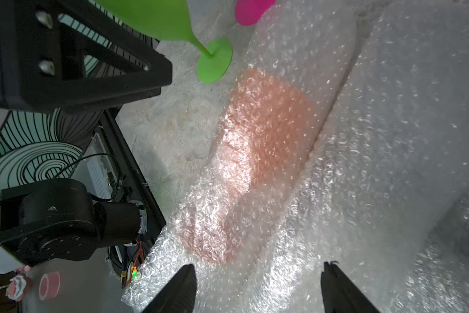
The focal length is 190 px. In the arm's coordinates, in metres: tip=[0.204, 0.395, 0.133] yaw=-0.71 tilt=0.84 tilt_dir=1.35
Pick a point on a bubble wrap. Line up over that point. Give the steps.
Bubble wrap: pixel (217, 232)
Where the gripper would land: (300, 251)
Error right in the image ≈ -0.073 m
Error up in the image ≈ 0.013 m
Image right, in the arm's axes = (cos(yaw), sin(yaw)) = (cos(-0.71), sin(-0.71)) = (0.758, -0.652)
Image up, in the arm's axes = (-sin(yaw), cos(yaw)) = (0.652, 0.758)
Move = error right × image right + error up × image up = -0.073 × (0.758, -0.652) + 0.013 × (0.652, 0.758) = (-0.047, 0.057) m
Target = tip + move = (0.204, 0.395) + (-0.047, 0.057) = (0.157, 0.452) m
Length of the move = √((-0.047)² + 0.057²) = 0.074 m
Lined up already (within 0.02 m)? 0.074 ≥ 0.02, so no
